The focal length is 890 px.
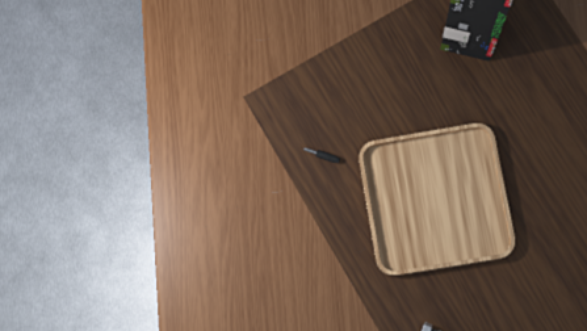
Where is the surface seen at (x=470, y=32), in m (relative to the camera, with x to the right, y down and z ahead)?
(0.214, -0.160, 1.084)

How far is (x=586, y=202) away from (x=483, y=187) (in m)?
0.127

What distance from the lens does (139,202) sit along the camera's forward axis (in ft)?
5.982

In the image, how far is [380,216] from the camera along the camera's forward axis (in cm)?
111.9

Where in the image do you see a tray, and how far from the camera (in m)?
[436, 200], 1.118 m

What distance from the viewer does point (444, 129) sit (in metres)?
1.128

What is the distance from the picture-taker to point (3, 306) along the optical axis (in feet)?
5.897

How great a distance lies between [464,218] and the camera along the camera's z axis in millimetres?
1109

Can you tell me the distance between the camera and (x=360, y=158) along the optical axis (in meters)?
1.129

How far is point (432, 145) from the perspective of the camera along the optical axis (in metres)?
1.135

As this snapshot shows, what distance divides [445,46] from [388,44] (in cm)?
7.6

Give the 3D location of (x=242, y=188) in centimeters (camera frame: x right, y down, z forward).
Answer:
(-6.6, 3.0, 114.7)

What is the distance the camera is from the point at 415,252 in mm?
1105
